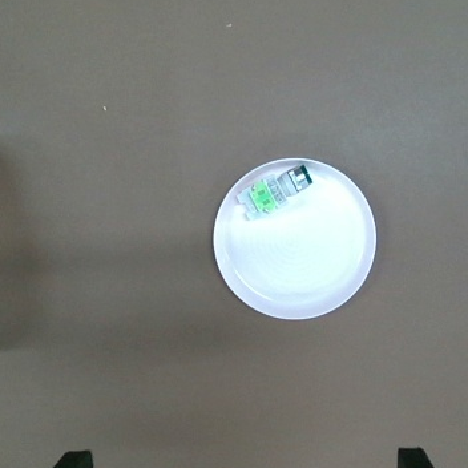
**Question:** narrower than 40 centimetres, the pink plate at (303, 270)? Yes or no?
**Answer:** Yes

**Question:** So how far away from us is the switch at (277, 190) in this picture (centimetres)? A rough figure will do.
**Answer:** 57 centimetres

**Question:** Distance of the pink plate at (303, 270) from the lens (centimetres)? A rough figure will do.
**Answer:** 61 centimetres

